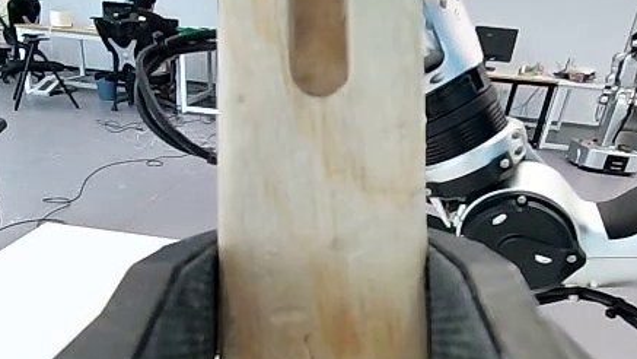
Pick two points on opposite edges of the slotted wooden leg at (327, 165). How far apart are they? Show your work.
Actual size ≈ 3.9 cm
Endpoints: (218, 167), (422, 165)
Size in pixels = √((422 − 218)² + (167 − 165)²) = 204 px
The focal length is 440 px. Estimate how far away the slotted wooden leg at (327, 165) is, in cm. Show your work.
Depth = focal length × actual size / size in pixels = 440 × 3.9 / 204 = 8.4 cm
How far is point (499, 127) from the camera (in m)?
0.266
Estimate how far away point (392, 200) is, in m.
0.083
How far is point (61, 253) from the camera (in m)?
0.617
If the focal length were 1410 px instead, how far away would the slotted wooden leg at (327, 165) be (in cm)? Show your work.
Depth = focal length × actual size / size in pixels = 1410 × 3.9 / 204 = 27.0 cm
